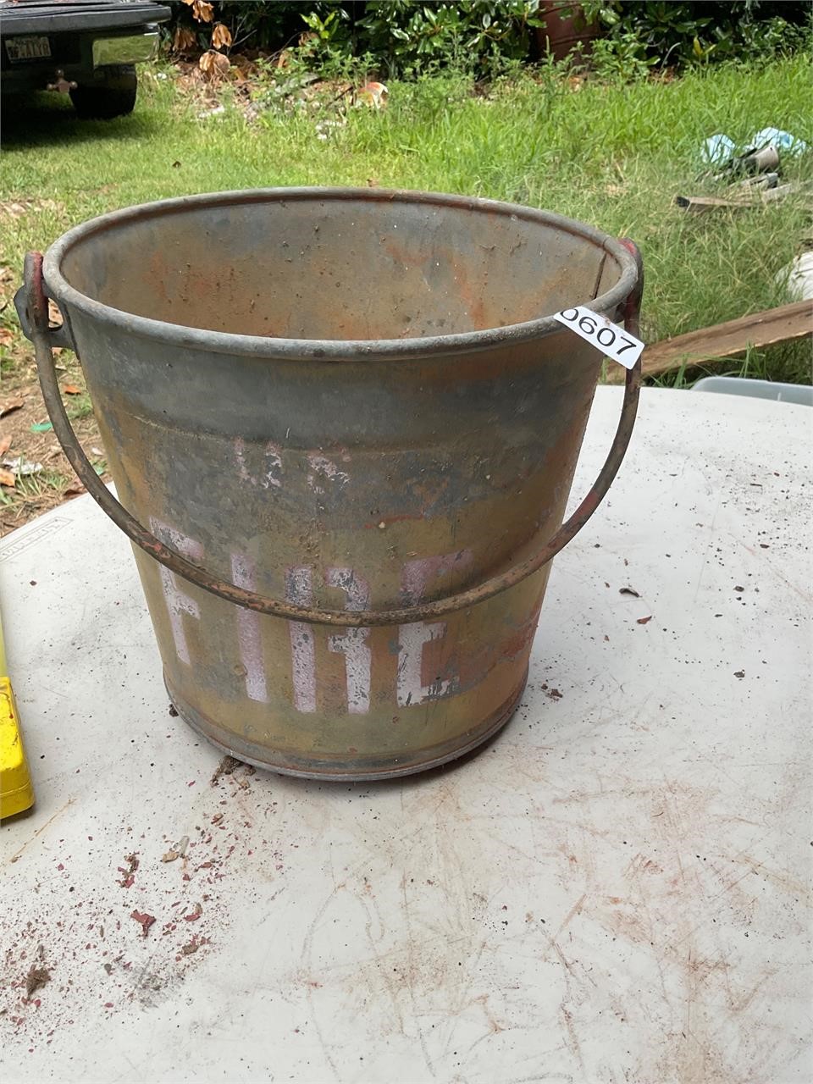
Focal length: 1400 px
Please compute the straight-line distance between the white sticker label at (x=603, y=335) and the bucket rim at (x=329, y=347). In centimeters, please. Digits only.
13.5
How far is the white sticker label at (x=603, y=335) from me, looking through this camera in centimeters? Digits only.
66.2
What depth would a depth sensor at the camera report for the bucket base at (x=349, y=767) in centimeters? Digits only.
79.7
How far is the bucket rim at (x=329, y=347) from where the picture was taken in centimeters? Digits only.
62.0
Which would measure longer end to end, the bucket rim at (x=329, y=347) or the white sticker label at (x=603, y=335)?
bucket rim
